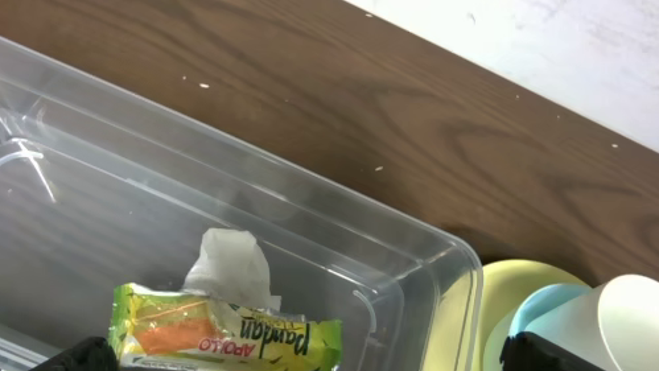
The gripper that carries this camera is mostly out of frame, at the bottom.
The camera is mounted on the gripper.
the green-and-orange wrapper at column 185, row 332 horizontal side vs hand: left
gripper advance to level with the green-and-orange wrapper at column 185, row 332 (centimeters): 11.6
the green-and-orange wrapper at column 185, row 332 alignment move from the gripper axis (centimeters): left: 6.8, then down: 9.8
